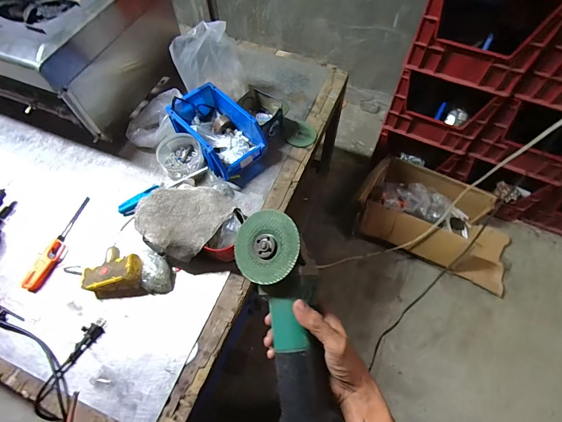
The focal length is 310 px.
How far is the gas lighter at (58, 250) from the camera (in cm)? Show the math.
Endpoints: (89, 198), (22, 288)
Actual span ≈ 28.0 cm
Span in the image = sqrt((89 - 22)^2 + (288 - 198)^2) = 112 px
Depth = focal length * actual span / span in the image = 310 * 28.0 / 112 = 77.5 cm
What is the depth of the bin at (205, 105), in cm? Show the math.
Endpoints: (187, 93), (259, 173)
Actual span ≈ 29.8 cm
Span in the image = sqrt((259 - 187)^2 + (173 - 93)^2) = 108 px
Depth = focal length * actual span / span in the image = 310 * 29.8 / 108 = 85.5 cm
